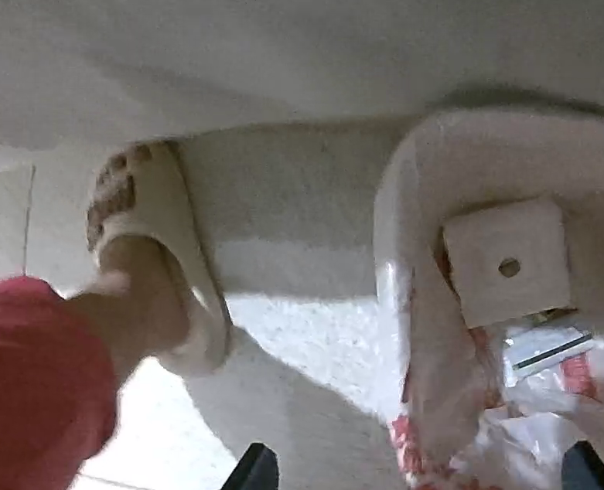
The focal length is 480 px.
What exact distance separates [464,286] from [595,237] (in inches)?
5.22

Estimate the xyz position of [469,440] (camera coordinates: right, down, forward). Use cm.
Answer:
(10.8, 12.9, 28.0)

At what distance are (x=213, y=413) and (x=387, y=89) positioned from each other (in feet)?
1.314

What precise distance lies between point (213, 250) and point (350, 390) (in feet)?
0.652

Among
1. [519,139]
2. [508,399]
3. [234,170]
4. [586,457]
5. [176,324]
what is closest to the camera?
[586,457]

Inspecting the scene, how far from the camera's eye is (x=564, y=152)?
23.2 cm

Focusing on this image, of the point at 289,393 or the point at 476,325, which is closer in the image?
the point at 476,325

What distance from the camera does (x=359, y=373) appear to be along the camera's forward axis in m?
0.447

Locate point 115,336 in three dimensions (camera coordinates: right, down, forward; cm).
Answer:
(-14.0, 6.1, 32.9)

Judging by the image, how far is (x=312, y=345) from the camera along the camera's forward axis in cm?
45.9

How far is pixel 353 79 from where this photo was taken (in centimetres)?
17.6

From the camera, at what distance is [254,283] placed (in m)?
0.474

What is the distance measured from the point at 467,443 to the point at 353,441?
7.47 inches

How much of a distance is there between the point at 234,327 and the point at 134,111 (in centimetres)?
30.9

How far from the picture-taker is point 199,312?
453 mm

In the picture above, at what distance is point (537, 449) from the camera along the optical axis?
24.7 cm

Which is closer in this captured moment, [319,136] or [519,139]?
[519,139]

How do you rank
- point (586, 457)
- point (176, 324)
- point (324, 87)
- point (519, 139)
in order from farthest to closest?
point (176, 324)
point (519, 139)
point (324, 87)
point (586, 457)

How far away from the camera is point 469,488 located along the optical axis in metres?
0.233

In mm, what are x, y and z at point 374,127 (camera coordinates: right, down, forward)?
(67, -117, 454)

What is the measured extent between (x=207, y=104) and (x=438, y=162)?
0.398 feet

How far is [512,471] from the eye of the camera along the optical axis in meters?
0.240

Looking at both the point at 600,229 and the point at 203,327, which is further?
the point at 203,327
